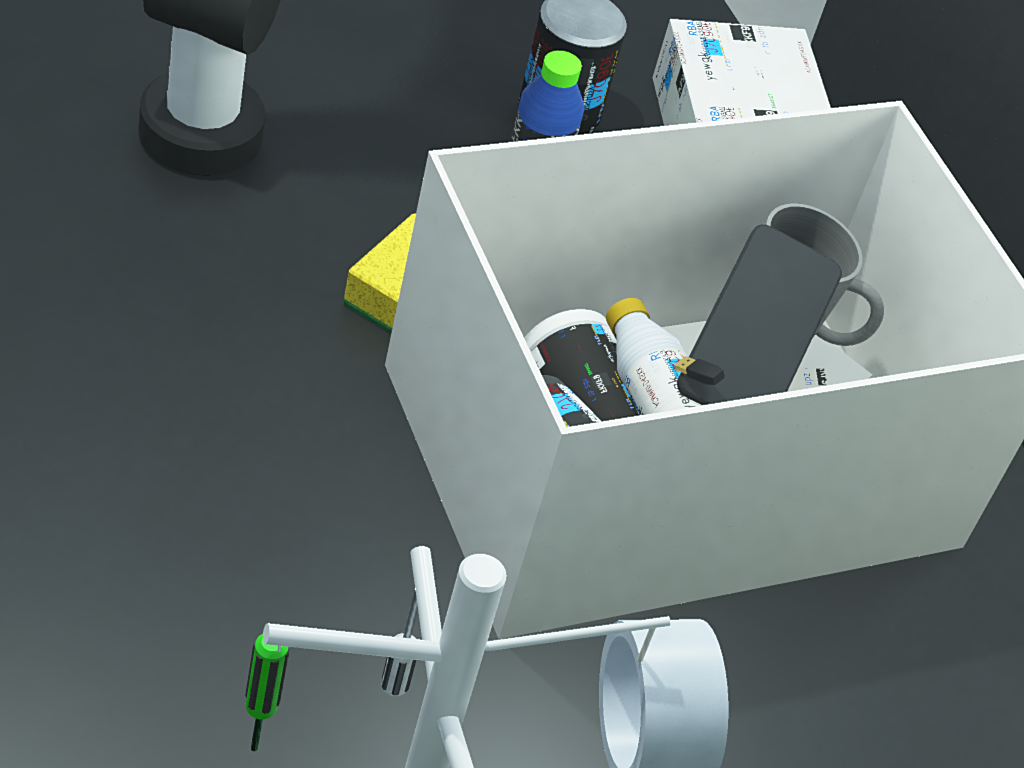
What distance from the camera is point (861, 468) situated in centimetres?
143.9

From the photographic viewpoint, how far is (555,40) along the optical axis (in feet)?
5.70

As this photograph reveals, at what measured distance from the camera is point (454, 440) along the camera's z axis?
147.1 cm

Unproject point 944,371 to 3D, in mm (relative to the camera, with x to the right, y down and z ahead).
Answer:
(287, -8, 1383)

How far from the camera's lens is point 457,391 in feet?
4.76

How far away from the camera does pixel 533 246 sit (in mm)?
1543

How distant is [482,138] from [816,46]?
0.74 meters

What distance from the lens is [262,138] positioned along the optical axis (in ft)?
5.67

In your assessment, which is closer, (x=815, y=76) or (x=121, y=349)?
(x=121, y=349)

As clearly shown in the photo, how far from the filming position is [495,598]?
3.507ft

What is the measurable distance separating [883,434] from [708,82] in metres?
0.48

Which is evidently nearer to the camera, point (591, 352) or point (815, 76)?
point (591, 352)

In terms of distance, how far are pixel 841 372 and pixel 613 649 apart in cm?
47.0

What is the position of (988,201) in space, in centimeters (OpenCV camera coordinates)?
(49.1, -18.8, 214.8)

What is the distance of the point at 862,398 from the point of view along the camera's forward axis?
1372mm

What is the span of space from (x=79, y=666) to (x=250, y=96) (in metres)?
0.56
